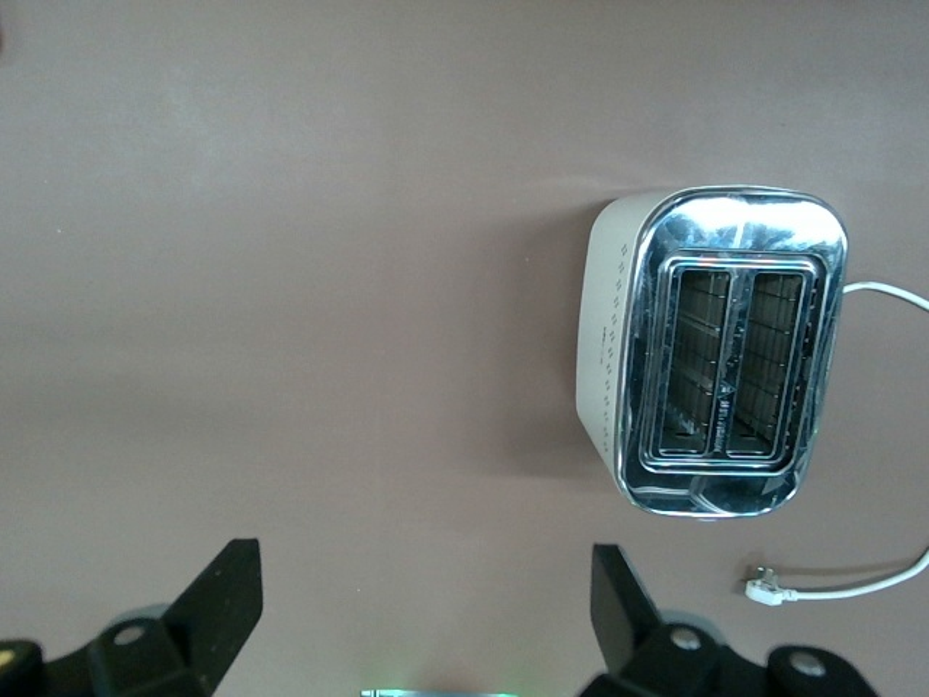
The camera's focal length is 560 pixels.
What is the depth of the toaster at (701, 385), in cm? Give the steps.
Actual span ≈ 24.4 cm
Edge pixels: (688, 515), (723, 186)
Span in the image = √((723 - 688)² + (515 - 186)²) = 331 px
Distance = focal length × actual span / span in the image = 560 × 24.4 / 331 = 41.3 cm
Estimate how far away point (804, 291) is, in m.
0.393
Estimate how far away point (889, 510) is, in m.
0.632
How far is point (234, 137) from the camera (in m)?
0.532
